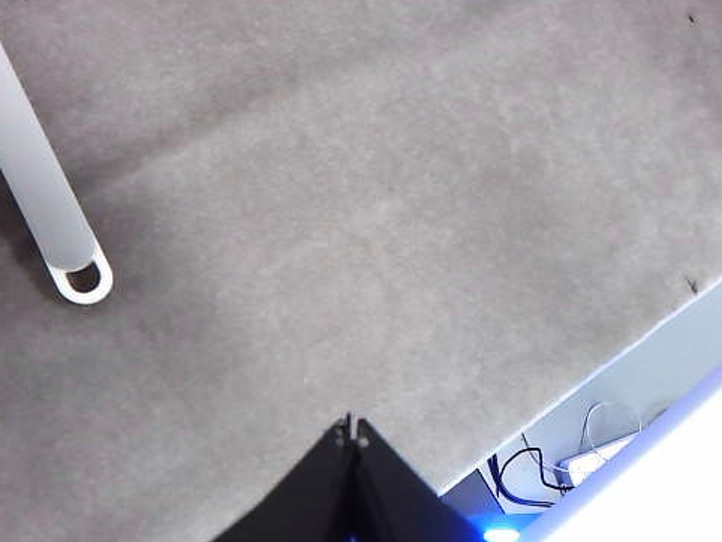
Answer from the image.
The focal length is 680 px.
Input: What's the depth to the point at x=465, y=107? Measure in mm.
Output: about 329 millimeters
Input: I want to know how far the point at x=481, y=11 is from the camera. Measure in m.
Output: about 0.347 meters
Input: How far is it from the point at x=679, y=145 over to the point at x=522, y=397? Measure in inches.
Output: about 6.8 inches
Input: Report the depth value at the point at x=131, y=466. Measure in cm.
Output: about 23.7 centimeters
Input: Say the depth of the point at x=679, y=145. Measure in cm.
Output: about 37.1 centimeters
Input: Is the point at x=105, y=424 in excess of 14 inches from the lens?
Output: no
